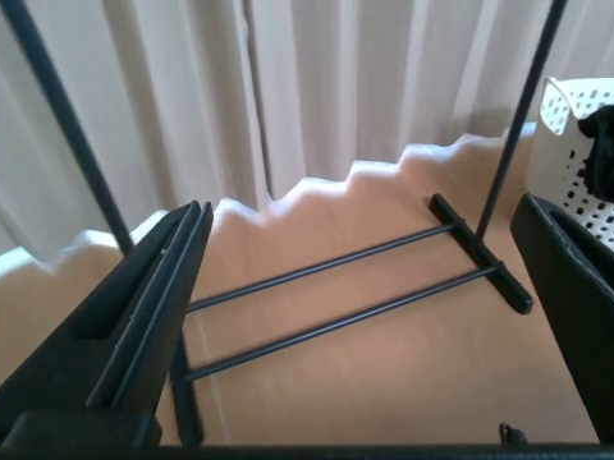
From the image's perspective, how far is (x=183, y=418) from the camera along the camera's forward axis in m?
0.79

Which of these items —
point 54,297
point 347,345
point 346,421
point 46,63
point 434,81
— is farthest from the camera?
point 434,81

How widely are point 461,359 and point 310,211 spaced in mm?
575

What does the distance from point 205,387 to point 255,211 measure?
0.52 meters

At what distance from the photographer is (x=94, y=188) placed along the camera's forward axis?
1.948 feet

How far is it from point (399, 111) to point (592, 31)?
2.311 ft

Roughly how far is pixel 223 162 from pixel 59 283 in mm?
506

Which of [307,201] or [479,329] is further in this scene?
[307,201]

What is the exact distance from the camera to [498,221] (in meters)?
1.14

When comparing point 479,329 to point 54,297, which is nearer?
point 479,329

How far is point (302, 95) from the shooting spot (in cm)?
107.8

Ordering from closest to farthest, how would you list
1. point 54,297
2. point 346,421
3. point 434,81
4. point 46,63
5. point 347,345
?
1. point 46,63
2. point 346,421
3. point 347,345
4. point 54,297
5. point 434,81

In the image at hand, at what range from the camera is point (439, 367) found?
850mm

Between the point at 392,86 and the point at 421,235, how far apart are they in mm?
414

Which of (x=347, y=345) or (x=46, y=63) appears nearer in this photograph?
(x=46, y=63)

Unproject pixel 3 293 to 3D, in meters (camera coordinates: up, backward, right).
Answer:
(-0.155, -1.058, -0.743)

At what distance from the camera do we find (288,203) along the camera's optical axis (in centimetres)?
123.9

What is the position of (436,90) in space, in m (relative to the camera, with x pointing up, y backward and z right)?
(0.420, -1.229, 0.389)

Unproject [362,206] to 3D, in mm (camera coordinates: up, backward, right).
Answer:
(70, -1219, 164)

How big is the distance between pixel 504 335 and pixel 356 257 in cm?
38.6

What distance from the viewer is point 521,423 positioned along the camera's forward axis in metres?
0.76

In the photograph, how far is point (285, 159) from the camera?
1.15 m

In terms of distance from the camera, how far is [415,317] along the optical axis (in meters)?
0.94
